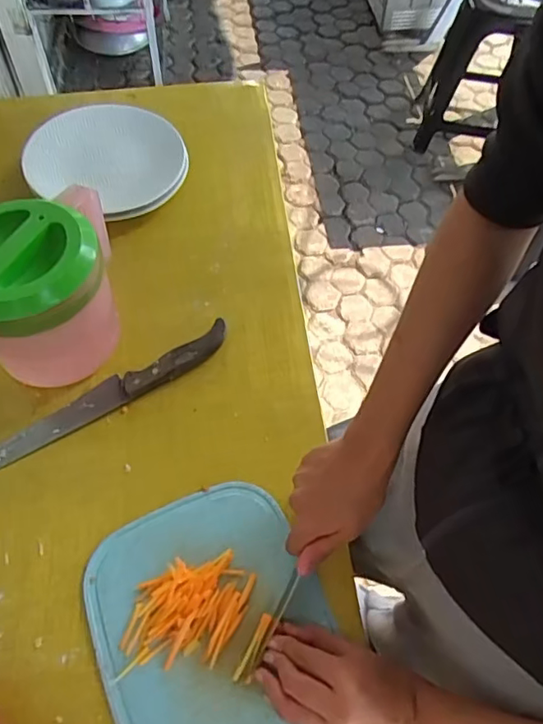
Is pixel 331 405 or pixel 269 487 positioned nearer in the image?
pixel 269 487

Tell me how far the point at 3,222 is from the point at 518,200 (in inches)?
17.32

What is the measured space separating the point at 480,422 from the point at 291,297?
32.1 centimetres

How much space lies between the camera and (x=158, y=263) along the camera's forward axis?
0.682m

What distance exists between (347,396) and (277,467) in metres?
0.979

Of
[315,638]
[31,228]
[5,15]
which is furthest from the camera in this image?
[5,15]

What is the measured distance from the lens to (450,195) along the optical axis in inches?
78.74

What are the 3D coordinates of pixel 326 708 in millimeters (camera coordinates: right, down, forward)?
(38, 240, 412)

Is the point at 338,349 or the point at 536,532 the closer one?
the point at 536,532

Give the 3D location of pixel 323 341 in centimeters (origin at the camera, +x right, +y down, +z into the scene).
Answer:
(14.6, -6.1, 159.9)

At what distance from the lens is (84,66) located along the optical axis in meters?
2.252

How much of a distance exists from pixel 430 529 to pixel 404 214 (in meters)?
1.674

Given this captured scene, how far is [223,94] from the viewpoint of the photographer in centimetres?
85.8

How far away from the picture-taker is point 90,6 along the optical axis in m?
1.666

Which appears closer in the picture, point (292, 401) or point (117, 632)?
point (117, 632)

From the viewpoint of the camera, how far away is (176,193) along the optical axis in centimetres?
72.6

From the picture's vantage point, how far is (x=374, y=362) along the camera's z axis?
1.557 metres

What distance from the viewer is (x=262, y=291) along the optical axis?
2.190 ft

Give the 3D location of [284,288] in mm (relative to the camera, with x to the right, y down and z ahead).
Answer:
(16, -88, 666)

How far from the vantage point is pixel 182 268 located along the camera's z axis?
2.244 feet

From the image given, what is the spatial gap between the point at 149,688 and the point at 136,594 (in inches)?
2.72

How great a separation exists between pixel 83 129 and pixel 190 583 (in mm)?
606

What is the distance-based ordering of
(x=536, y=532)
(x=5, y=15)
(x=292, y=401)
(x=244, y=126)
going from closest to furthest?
(x=536, y=532) → (x=292, y=401) → (x=244, y=126) → (x=5, y=15)
